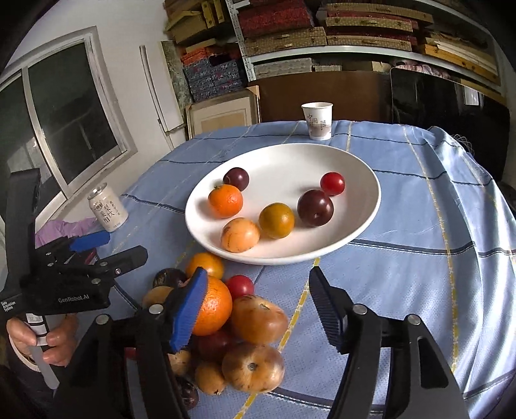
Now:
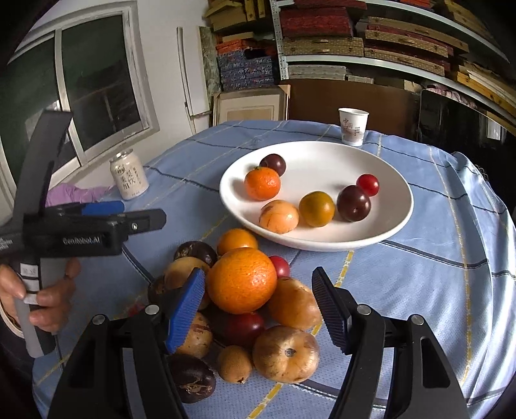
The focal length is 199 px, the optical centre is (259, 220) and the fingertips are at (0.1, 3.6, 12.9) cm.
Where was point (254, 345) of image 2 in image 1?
[222, 361]
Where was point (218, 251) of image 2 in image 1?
[187, 275]
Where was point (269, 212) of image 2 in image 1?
[228, 232]
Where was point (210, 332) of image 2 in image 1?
[187, 351]
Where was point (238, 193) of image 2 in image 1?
[204, 213]
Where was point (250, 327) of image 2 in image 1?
[218, 345]
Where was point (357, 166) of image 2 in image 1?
[323, 163]
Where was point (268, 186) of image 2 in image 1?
[228, 204]
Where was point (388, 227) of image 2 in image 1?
[355, 226]
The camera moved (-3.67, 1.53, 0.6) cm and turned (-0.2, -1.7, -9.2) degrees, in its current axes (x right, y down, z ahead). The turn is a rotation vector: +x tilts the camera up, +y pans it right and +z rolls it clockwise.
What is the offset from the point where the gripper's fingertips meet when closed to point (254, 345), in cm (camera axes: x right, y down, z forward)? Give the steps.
In image 1: (222, 361)
Lens distortion: too large to triangulate
Estimated depth ~ 11.3 cm
Right of the camera ~ -0.3 cm
Down from the camera ~ 8.3 cm
Offset = (right, down, depth) - fingertips = (-0.3, 8.3, 11.3) - (0.1, 3.6, 12.9) = (-0.4, 4.7, -1.6) cm
Would closing now pinch that exact spot? no
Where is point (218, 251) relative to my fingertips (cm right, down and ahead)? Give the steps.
In image 1: (187, 275)
Lens distortion: too large to triangulate
Estimated depth ~ 18.4 cm
Right of the camera = (x - centre x) * depth / focal length = (218 - 259) * 18.4 / 199 = -3.8 cm
Down from the camera = (y - centre y) * depth / focal length = (251 - 220) * 18.4 / 199 = 2.9 cm
Offset = (right, down, depth) - fingertips = (-3.8, 2.9, 18.4) - (0.1, 3.6, 12.9) = (-3.9, -0.7, 5.5) cm
Would closing now pinch that exact spot? no
